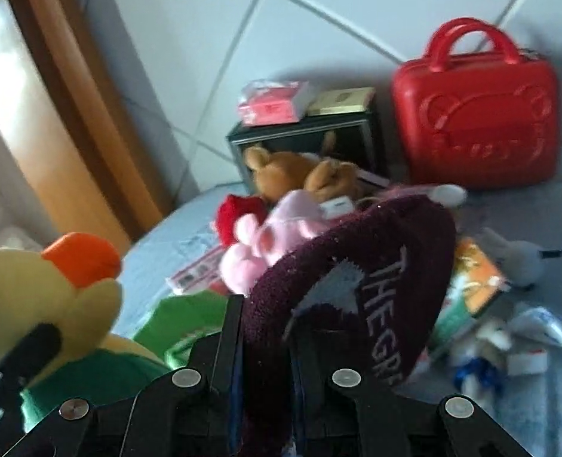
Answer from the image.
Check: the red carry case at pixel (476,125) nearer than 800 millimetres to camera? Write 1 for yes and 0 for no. 1
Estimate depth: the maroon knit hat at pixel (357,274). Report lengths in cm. approx. 11.7 centimetres
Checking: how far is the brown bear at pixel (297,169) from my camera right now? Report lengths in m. approx. 0.569 metres
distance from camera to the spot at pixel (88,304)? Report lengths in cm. approx. 18.4 centimetres
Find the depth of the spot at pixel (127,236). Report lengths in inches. approx. 36.7 inches
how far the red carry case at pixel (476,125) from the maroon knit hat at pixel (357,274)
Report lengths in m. approx. 0.529 metres
